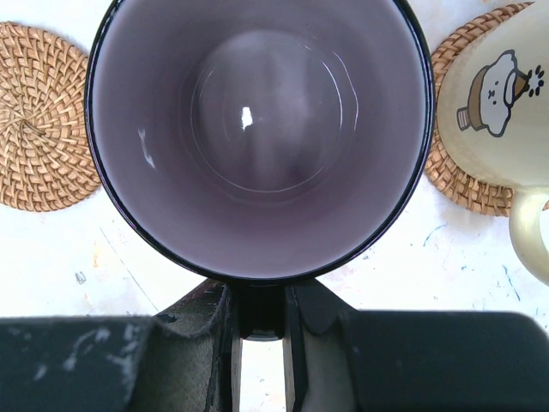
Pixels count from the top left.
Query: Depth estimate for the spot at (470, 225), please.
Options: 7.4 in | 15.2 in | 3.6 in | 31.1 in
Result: 7.4 in
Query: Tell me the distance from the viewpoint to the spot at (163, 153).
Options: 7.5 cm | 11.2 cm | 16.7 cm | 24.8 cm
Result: 11.2 cm
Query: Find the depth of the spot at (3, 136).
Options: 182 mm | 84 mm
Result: 182 mm
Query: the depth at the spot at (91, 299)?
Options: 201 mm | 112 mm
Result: 201 mm
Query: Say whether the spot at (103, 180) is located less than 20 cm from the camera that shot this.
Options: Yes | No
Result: Yes
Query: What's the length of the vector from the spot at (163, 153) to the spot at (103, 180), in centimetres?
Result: 2.6 cm
